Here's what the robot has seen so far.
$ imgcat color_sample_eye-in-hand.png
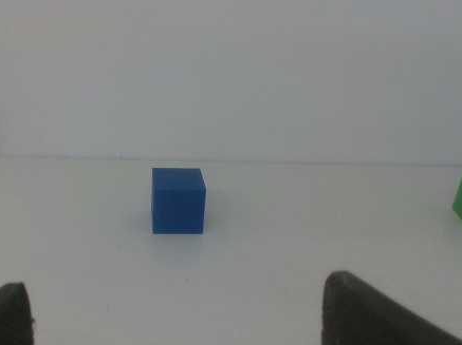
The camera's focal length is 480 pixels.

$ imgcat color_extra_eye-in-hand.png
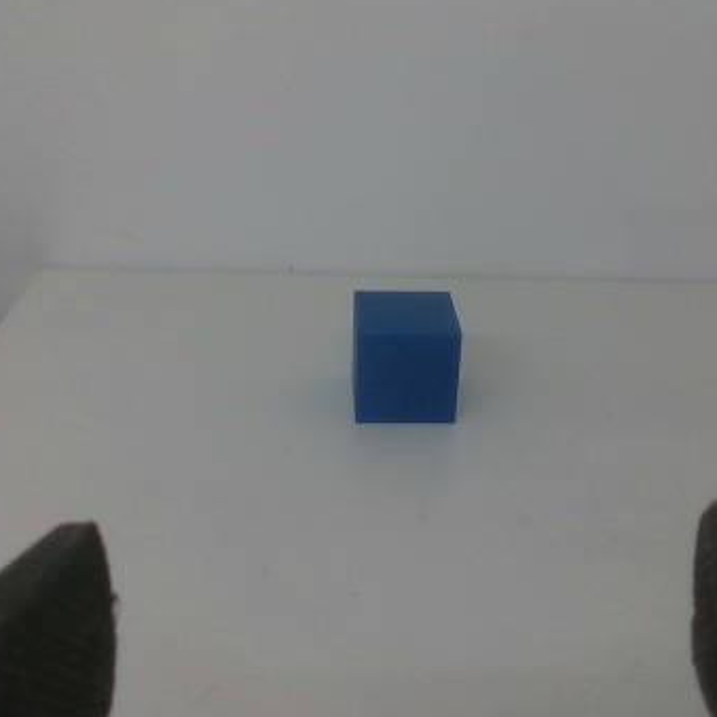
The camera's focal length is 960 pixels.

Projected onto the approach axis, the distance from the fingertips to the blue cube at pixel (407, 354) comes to 33.4 centimetres.
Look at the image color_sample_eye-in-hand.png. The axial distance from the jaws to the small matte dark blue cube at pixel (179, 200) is 33.4 centimetres.
